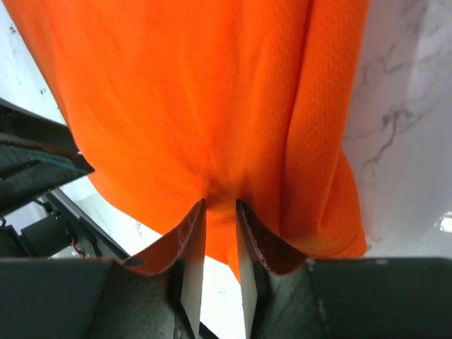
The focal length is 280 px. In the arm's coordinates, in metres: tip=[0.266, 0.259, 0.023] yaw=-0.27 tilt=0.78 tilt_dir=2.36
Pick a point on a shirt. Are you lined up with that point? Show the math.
Shirt: at (212, 106)
Where the gripper would land if lowered vertically: (223, 206)
Gap right in the image ≈ -0.005 m
Gap up in the image ≈ 0.055 m
Image right, in the arm's axes = (cos(yaw), sin(yaw)) = (cos(-0.27), sin(-0.27)) = (0.964, -0.267)
Image up, in the arm's axes = (-sin(yaw), cos(yaw)) = (0.267, 0.964)
Move = gap right × image right + gap up × image up = -0.005 × (0.964, -0.267) + 0.055 × (0.267, 0.964) = (0.010, 0.054) m
Target = tip + move = (0.266, 0.259) + (0.010, 0.054) = (0.276, 0.313) m
Length of the move = √(0.010² + 0.054²) = 0.055 m
Lined up (within 0.02 m)? 0.055 ≥ 0.02, so no
